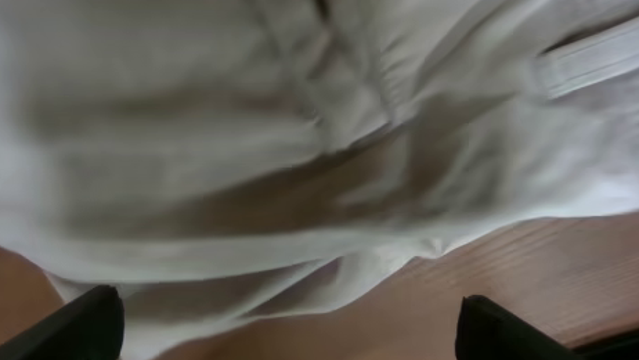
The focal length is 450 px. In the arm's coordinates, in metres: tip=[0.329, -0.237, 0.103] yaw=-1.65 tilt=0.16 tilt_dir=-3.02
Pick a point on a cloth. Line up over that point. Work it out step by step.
Cloth: at (231, 100)
Going straight down, the gripper lands at: (284, 83)
Error right in the picture ≈ -0.022 m
Error up in the picture ≈ -0.006 m
Picture right, in the arm's axes = (cos(yaw), sin(yaw)) = (cos(-1.65), sin(-1.65)) = (-0.079, -0.997)
Picture up, in the arm's axes = (-sin(yaw), cos(yaw)) = (0.997, -0.079)
Move = error right × picture right + error up × picture up = -0.022 × (-0.079, -0.997) + (-0.006) × (0.997, -0.079) = (-0.004, 0.022) m
Target = tip + move = (0.329, -0.237) + (-0.004, 0.022) = (0.325, -0.215) m
Distance to move = √((-0.004)² + 0.022²) = 0.022 m
Lined up before the move (within 0.02 m)? 0.022 ≥ 0.02, so no
